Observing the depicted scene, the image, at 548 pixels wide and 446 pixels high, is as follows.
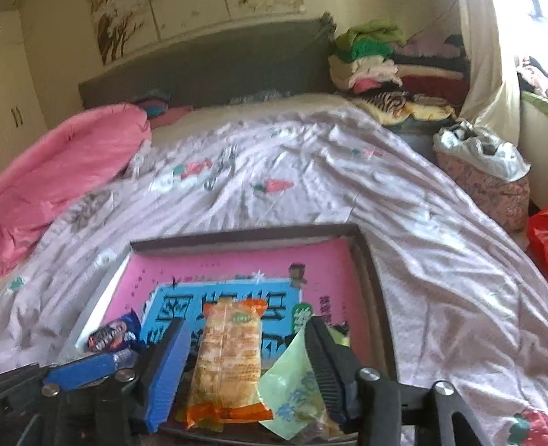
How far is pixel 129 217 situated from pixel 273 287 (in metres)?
0.324

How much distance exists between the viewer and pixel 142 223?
0.398 metres

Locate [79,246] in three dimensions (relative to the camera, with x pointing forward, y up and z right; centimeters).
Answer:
(36.7, -3.2, -33.3)

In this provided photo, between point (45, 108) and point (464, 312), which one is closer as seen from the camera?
point (464, 312)

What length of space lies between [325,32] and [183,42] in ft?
3.529

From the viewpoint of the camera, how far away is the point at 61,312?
25.2cm

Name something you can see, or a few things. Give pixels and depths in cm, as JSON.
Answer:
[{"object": "lilac printed bedsheet", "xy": [446, 297], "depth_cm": 21.0}, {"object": "pink quilt", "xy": [49, 180], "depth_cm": 54.9}, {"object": "shallow dark-rimmed tray", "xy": [244, 235], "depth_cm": 31.6}, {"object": "pale green pouch", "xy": [295, 389], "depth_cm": 14.1}, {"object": "orange cracker pack", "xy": [228, 367], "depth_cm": 13.1}]

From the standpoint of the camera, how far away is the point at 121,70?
171.4 centimetres

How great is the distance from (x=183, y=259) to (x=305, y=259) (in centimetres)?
15.3

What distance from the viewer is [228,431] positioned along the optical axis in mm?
136

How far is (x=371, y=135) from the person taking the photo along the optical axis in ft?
2.078

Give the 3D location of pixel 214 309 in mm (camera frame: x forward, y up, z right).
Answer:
(179, -61, -42)

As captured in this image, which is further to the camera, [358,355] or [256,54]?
[256,54]

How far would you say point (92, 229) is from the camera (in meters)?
0.432

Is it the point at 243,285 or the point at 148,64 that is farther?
the point at 148,64

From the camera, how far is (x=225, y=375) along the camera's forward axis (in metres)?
0.125

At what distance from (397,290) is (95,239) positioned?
44.8 cm

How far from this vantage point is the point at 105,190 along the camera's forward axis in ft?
1.721
